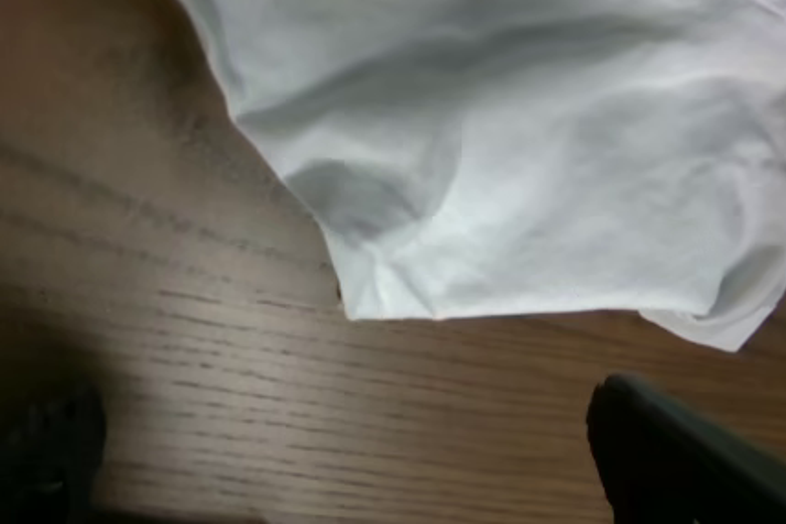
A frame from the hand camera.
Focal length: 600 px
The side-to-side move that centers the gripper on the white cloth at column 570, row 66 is 0.065 m to the right.
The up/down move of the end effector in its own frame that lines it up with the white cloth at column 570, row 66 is 0.030 m up.
